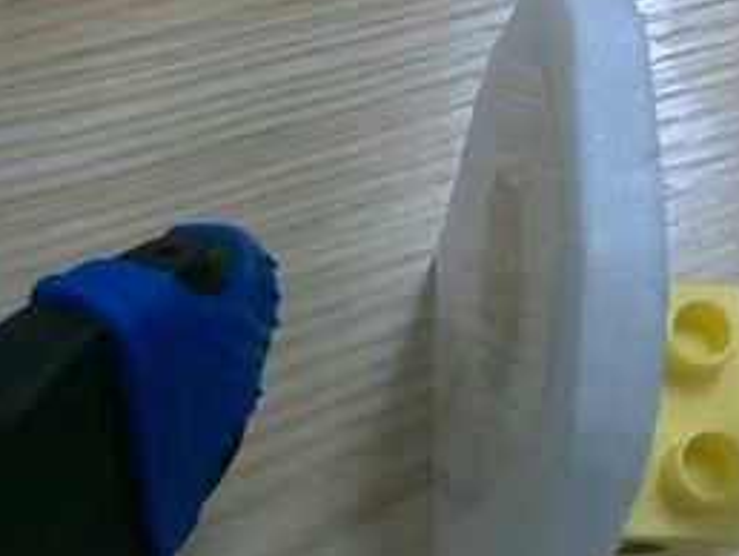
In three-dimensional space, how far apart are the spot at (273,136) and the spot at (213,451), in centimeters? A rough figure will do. 6
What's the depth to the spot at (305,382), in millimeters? 162
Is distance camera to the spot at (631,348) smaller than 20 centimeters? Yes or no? yes
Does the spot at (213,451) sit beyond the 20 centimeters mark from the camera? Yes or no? no
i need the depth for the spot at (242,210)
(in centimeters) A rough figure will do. 17
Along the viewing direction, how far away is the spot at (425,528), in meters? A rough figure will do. 0.16
